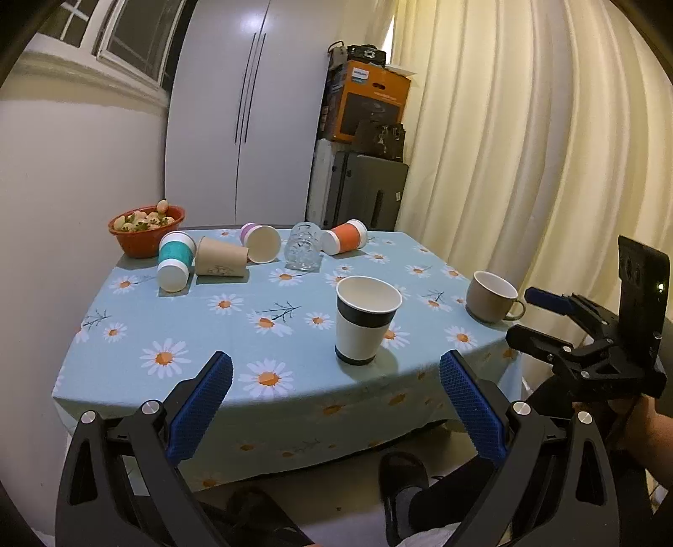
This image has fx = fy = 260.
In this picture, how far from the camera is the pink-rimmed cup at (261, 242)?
around 47.8 cm
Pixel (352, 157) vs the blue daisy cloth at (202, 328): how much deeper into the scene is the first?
around 97.8 cm
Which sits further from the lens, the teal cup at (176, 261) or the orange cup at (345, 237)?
the orange cup
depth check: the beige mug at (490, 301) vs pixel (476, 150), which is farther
pixel (476, 150)
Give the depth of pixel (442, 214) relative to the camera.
around 123.8 cm
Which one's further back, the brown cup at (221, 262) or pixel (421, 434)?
pixel (421, 434)
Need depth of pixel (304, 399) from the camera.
around 26.0 cm
